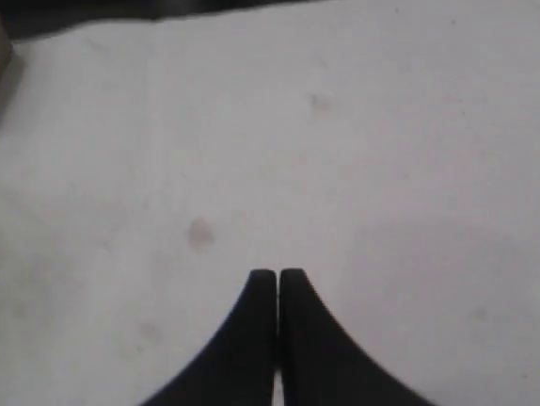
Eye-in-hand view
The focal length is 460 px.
Is pixel (x=144, y=23) less than 50 inches away from where the picture was taken? Return JSON.
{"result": true}

How far back from the lens is pixel (x=53, y=327) in inches? Return JSON.
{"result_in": 10.3}

Which is closest to the camera between pixel (x=357, y=99) and pixel (x=373, y=313)? Return JSON.
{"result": "pixel (x=373, y=313)"}

Give me the depth of pixel (x=443, y=351). Use inches. Return JSON.
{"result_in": 8.9}

Find the depth of pixel (x=473, y=27). Use inches. Return JSON.
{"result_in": 16.7}

